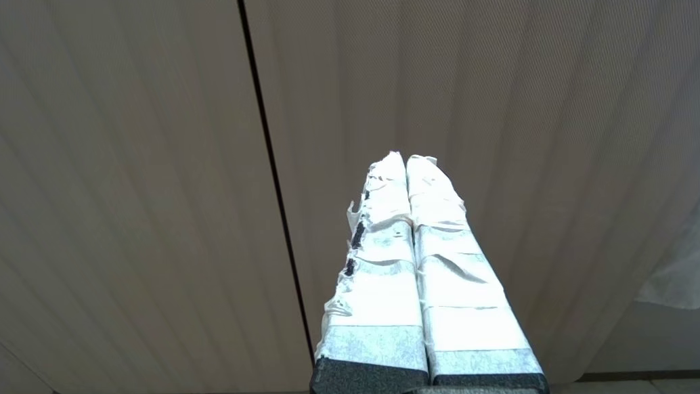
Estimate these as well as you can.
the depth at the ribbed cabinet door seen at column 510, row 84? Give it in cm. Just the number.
33.0
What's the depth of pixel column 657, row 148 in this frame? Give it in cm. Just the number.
37.0
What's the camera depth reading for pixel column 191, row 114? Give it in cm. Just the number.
35.2
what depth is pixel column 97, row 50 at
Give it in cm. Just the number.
31.7
